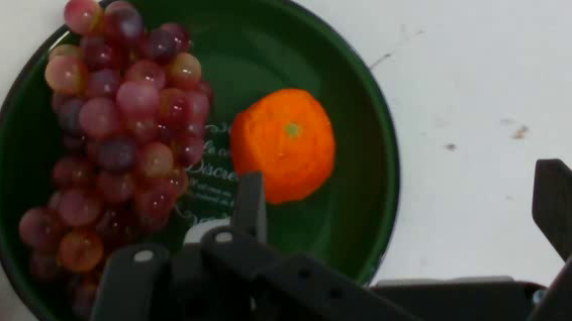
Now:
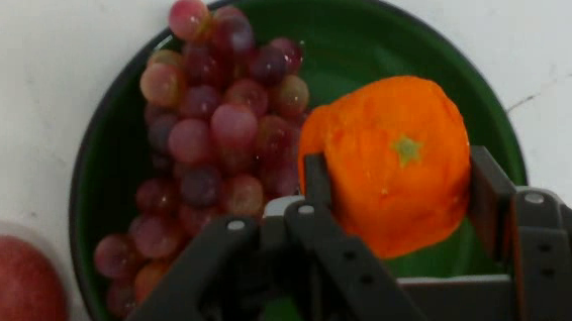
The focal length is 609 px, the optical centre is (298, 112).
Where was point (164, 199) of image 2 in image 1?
[80, 173]
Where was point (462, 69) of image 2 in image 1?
[328, 35]
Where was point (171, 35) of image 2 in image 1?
[68, 31]
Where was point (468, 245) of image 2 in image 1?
[351, 182]
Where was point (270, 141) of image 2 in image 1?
[170, 111]
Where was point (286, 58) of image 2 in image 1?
[176, 39]
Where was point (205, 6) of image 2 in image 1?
[97, 3]
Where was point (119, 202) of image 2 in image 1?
[38, 187]
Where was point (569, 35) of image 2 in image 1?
[412, 1]
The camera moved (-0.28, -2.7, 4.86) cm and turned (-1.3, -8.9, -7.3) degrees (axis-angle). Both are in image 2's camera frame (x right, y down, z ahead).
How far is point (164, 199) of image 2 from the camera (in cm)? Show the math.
Same point in image 1: (80, 173)
Lens distortion: small
Corrected for the turn = (80, 173) rotated by (1.3, 8.9, 7.3) degrees = (177, 136)
Disparity in y = 136 - 199 = -63 px
Pixels from centre = 136 - 112 = 24 px
Depth = (focal length * move down - pixels from centre * move ahead) / disparity = (609 * (-2.7) - 24 * 4.86) / (-63) = (-1644.3 - 116.64) / (-63) = -1760.94 / (-63) = 28.0 cm
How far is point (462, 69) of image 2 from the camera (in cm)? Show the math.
Same point in image 1: (328, 35)
Lens distortion: small
Corrected for the turn = (328, 35) rotated by (1.3, 8.9, 7.3) degrees = (435, 30)
Disparity in y = 30 - 69 = -39 px
Pixels from centre = 30 - 112 = -82 px
Depth = (focal length * move down - pixels from centre * move ahead) / disparity = (609 * (-2.7) - (-82) * 4.86) / (-39) = (-1644.3 - (-398.52)) / (-39) = -1245.78 / (-39) = 31.9 cm
